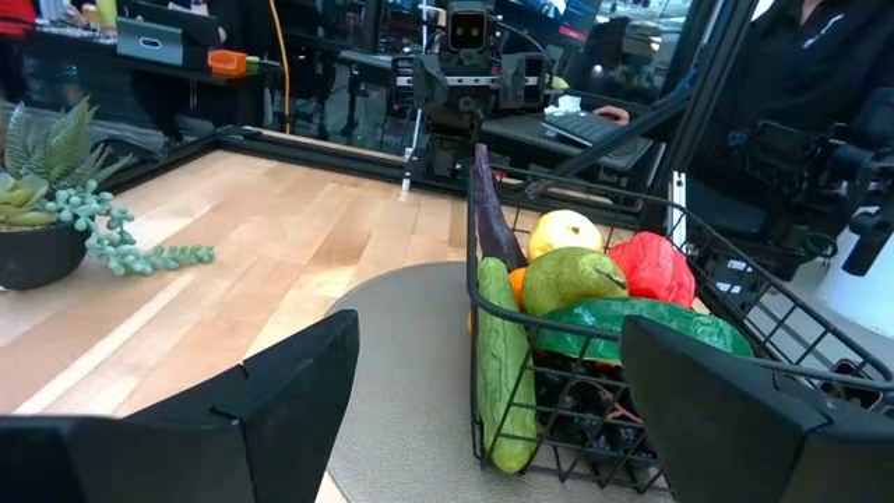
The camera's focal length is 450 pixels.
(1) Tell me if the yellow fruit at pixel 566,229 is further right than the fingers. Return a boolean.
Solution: true
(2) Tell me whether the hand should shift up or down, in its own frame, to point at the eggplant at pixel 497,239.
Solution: down
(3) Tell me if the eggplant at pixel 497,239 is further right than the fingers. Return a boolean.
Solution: true
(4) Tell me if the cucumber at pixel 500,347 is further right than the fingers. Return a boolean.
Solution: true
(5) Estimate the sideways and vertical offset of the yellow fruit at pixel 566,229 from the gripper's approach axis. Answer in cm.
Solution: right: 10.0 centimetres / down: 7.0 centimetres
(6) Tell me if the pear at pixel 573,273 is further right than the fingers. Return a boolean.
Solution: true
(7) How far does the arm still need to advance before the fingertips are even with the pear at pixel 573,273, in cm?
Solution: approx. 20.0 centimetres
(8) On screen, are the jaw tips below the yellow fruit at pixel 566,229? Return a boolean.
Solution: true
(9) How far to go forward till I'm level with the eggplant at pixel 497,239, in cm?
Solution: approx. 32.1 centimetres
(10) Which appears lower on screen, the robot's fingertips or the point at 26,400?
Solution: the point at 26,400
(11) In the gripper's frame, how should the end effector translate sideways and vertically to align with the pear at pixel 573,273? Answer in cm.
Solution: right: 7.6 centimetres / down: 6.5 centimetres
